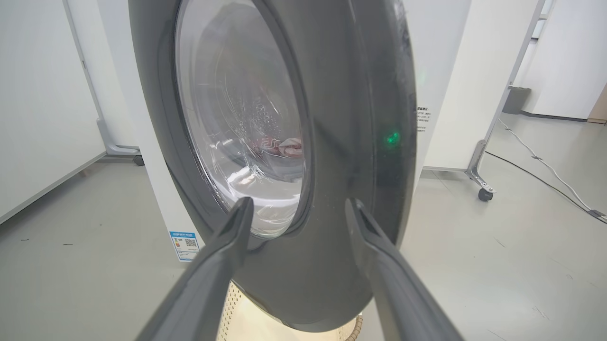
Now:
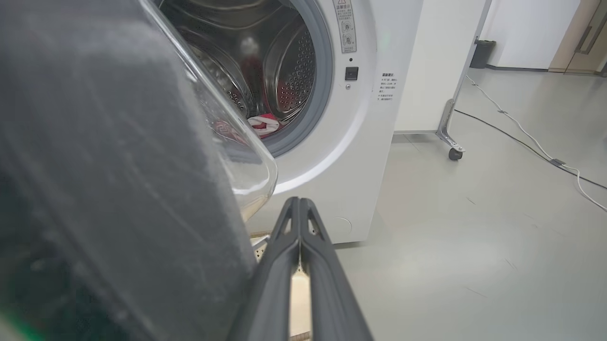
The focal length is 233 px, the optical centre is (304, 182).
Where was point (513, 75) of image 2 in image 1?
[550, 122]
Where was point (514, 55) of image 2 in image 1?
[550, 103]
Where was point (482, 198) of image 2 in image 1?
[512, 242]
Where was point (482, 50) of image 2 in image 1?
[516, 97]
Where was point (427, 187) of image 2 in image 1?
[454, 225]
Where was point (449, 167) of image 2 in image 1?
[478, 208]
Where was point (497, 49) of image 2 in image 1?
[532, 96]
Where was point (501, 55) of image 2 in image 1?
[536, 102]
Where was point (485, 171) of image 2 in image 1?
[517, 216]
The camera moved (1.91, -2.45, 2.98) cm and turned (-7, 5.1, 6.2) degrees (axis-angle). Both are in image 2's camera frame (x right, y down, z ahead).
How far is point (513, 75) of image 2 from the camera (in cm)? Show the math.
Same point in image 1: (550, 122)
Lens distortion: too large to triangulate
Estimated depth ≈ 249.0 cm
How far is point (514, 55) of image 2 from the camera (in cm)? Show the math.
Same point in image 1: (550, 103)
Lens distortion: too large to triangulate
Estimated depth ≈ 251.8 cm
